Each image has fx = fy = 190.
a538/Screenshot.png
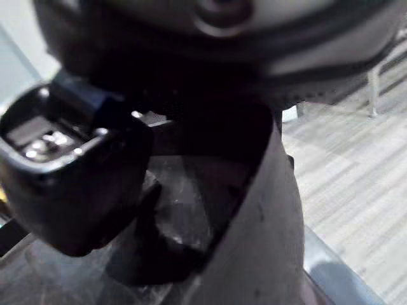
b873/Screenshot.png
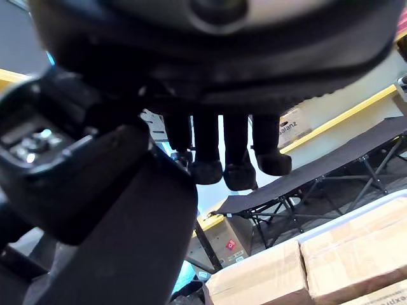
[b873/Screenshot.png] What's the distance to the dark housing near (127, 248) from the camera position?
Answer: 7.2cm
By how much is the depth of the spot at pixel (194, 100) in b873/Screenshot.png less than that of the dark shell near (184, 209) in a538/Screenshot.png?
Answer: 4.2cm
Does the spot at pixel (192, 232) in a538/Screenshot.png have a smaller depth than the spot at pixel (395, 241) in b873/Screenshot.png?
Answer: yes
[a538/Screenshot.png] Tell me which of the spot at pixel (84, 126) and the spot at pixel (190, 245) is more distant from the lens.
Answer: the spot at pixel (190, 245)
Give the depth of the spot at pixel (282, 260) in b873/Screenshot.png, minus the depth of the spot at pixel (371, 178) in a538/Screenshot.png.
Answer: -44.4cm
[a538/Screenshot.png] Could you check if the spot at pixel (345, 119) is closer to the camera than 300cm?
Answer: yes
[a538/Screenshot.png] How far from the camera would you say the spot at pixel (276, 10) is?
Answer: 5.2cm
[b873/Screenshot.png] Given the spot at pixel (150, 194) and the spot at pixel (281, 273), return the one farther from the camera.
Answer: the spot at pixel (281, 273)
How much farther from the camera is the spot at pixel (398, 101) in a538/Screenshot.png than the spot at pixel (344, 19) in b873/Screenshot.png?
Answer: 103.1cm
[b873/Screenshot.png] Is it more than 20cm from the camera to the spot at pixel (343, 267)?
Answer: yes
